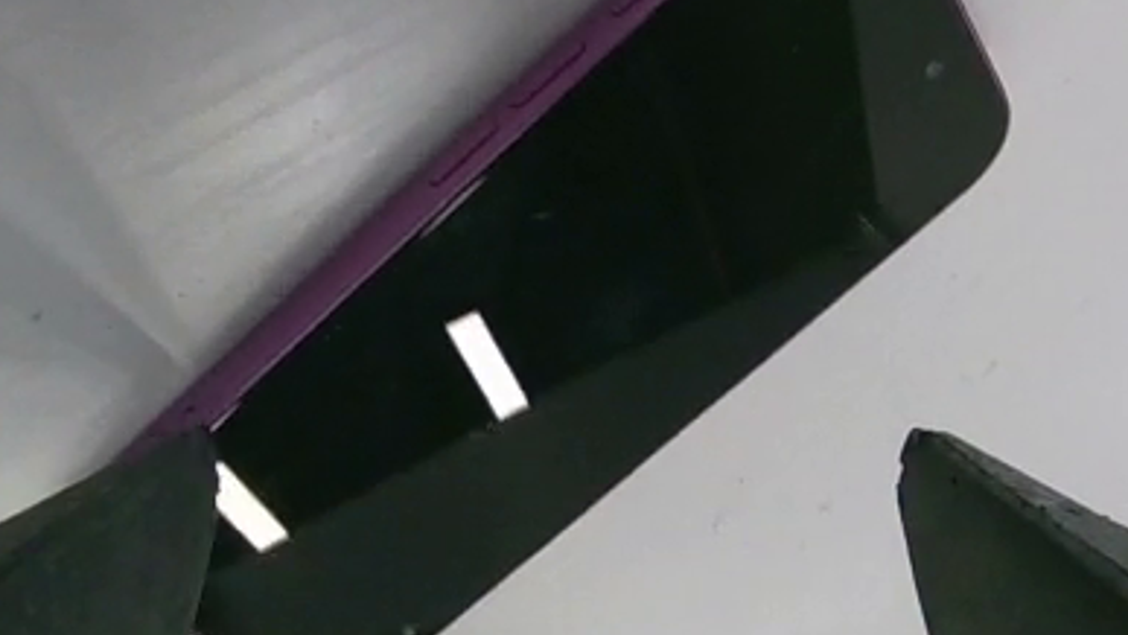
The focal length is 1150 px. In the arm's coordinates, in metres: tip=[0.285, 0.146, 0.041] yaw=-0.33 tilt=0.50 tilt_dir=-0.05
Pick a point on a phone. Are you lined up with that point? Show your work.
Phone: pixel (773, 106)
Going straight down, the gripper lands at: (484, 339)
Gap right in the image ≈ 0.045 m
Gap up in the image ≈ 0.027 m
Image right, in the arm's axes = (cos(yaw), sin(yaw)) = (cos(-0.33), sin(-0.33)) = (0.946, -0.324)
Image up, in the arm's axes = (-sin(yaw), cos(yaw)) = (0.324, 0.946)
Move = gap right × image right + gap up × image up = 0.045 × (0.946, -0.324) + 0.027 × (0.324, 0.946) = (0.051, 0.011) m
Target = tip + move = (0.285, 0.146) + (0.051, 0.011) = (0.336, 0.157) m
Length of the move = √(0.051² + 0.011²) = 0.052 m
Lined up (within 0.02 m)? 0.052 ≥ 0.02, so no
